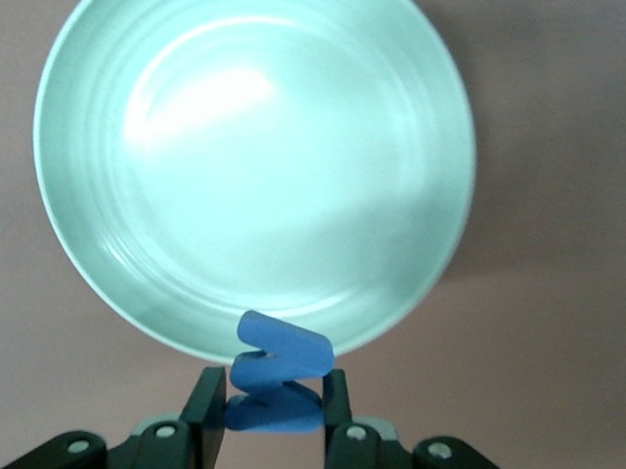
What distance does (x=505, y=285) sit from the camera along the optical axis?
10.01 inches

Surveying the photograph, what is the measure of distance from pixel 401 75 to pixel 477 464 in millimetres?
161

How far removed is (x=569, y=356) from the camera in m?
0.267

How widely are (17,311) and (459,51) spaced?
28.1cm

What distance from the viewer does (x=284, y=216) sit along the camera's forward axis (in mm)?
244

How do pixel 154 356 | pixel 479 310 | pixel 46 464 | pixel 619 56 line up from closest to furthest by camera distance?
pixel 46 464
pixel 619 56
pixel 479 310
pixel 154 356

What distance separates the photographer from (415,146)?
22.3 centimetres

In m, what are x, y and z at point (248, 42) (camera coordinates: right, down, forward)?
(-0.030, -0.088, 0.217)

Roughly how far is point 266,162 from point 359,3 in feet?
0.273

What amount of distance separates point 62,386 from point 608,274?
12.66 inches

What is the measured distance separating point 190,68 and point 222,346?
5.56 inches

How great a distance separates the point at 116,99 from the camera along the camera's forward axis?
22.7 cm

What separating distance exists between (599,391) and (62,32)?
0.329 meters

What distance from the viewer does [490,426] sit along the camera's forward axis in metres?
0.286

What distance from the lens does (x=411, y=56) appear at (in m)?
0.203

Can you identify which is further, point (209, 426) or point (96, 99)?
point (96, 99)

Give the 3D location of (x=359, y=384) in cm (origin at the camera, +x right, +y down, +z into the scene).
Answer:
(2.7, 8.8, 28.1)

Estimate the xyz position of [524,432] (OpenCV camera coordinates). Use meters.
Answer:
(0.125, 0.118, 0.286)

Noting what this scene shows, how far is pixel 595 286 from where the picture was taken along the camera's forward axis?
252 millimetres

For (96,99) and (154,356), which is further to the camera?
(154,356)

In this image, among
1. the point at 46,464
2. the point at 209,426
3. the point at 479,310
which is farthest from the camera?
the point at 479,310

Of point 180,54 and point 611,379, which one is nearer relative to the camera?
point 180,54

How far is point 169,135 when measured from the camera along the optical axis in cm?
23.4
